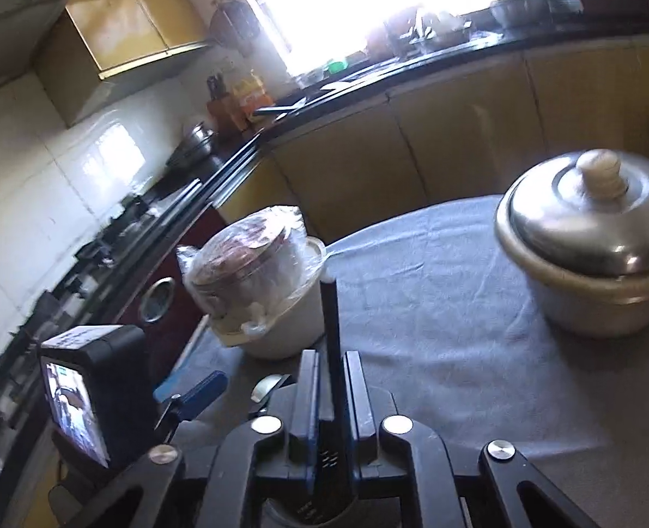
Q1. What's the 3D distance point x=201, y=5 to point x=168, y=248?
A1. 136.8 cm

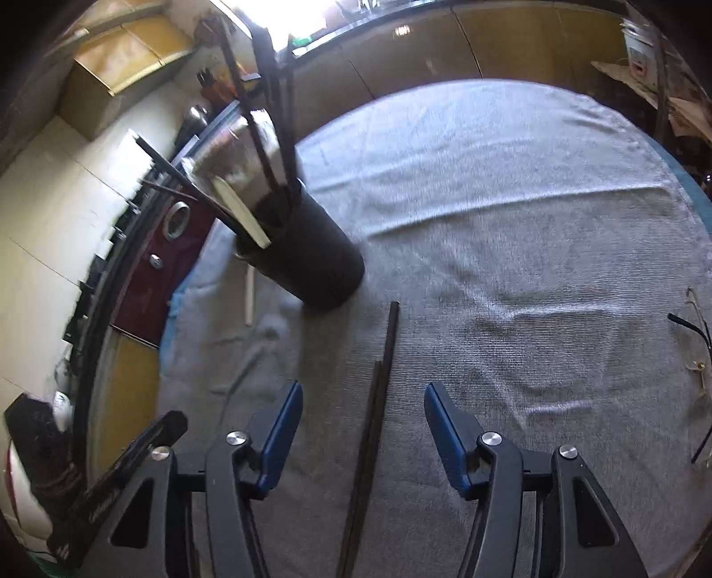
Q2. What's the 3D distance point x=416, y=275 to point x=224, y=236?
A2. 43.2 cm

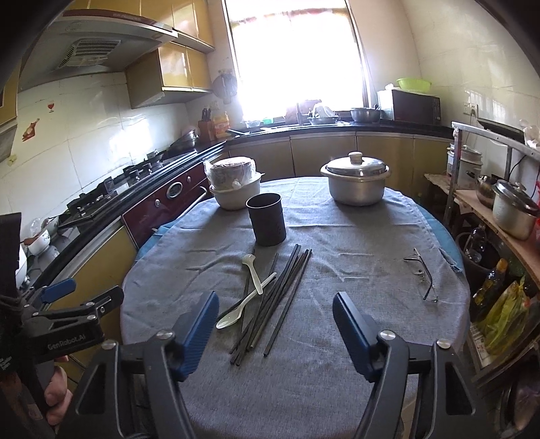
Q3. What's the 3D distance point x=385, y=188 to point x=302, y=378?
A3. 66.7 cm

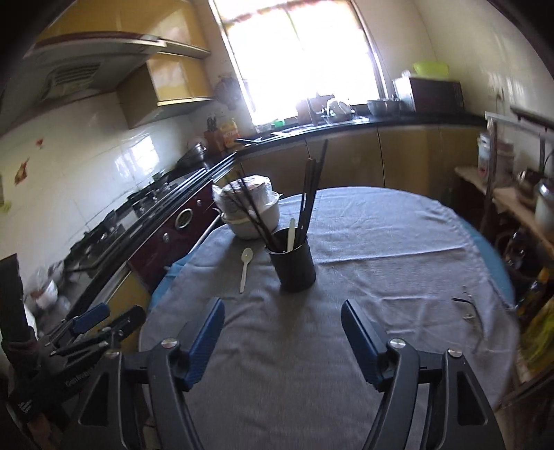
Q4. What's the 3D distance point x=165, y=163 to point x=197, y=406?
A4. 153.9 cm

